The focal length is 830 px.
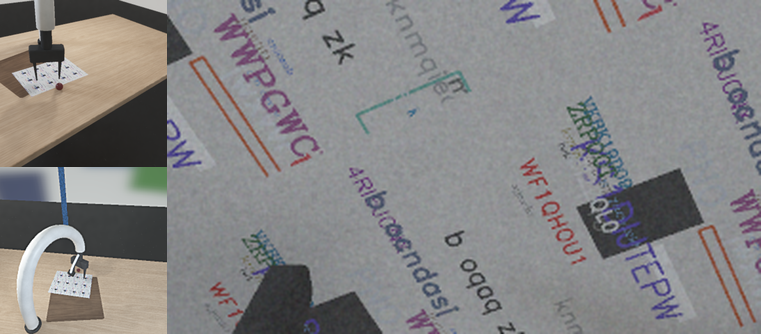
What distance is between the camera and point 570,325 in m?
0.167

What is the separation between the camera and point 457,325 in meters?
0.169

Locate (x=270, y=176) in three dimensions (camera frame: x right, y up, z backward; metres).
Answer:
(-0.035, -0.002, -0.156)

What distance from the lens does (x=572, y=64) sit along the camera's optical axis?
0.456ft

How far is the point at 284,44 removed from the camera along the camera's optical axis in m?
0.142

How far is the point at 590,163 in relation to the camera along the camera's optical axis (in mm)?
148

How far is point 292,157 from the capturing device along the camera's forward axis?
0.153 metres

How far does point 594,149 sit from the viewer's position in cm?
14.7

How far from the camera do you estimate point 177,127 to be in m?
0.152

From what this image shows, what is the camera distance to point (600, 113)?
14.3cm
